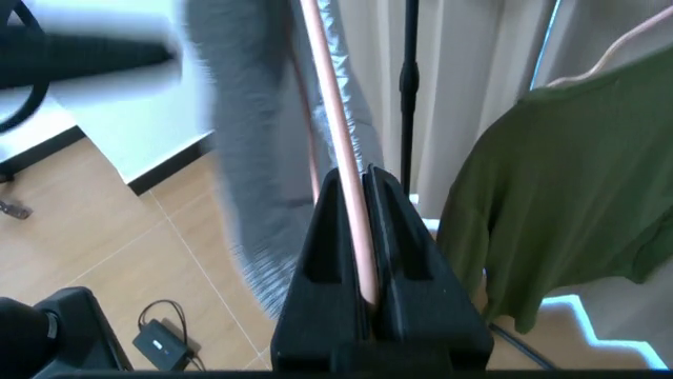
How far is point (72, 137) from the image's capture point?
6.856 feet

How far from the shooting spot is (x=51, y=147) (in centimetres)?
204.6

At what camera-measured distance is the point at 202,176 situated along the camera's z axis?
1667mm

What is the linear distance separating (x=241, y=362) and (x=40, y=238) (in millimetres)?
1278

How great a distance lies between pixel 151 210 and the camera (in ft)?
5.284

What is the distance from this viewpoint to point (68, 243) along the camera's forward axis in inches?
62.53

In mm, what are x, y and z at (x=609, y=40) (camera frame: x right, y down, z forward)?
(434, -231, 532)

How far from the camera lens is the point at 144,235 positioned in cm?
152.7

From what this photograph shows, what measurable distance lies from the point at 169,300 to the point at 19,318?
101.1cm

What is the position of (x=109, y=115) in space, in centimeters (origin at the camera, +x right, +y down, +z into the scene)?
(-96.5, -31.4, 147.1)

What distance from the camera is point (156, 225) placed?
60.91 inches

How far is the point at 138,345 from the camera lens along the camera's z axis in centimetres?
115.9

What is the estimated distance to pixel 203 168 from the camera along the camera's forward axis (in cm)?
169.4

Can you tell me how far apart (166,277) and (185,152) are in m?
0.661

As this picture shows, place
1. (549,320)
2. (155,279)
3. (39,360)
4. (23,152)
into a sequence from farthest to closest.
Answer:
1. (23,152)
2. (155,279)
3. (549,320)
4. (39,360)

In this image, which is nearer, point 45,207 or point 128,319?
point 128,319

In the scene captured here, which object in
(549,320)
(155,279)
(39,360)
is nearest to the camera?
(39,360)

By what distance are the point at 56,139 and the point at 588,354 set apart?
272.6 centimetres

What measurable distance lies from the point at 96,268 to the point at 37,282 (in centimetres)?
28.4

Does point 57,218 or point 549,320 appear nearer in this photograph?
point 549,320

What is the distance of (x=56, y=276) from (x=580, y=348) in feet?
6.504

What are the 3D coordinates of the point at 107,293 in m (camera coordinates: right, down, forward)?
(-0.918, 0.429, 1.383)

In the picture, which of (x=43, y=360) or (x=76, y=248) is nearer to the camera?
(x=43, y=360)
